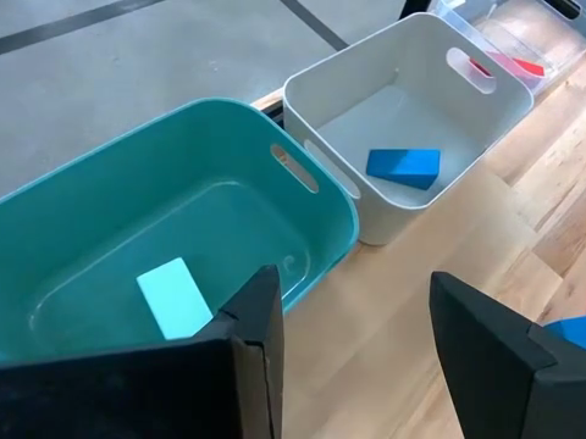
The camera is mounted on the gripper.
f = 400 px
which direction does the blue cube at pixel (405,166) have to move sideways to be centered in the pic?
left

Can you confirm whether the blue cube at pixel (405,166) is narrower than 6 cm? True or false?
True

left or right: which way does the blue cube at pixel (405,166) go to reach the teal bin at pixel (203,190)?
left

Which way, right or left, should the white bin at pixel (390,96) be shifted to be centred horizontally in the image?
left

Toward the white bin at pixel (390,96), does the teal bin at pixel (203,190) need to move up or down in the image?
up

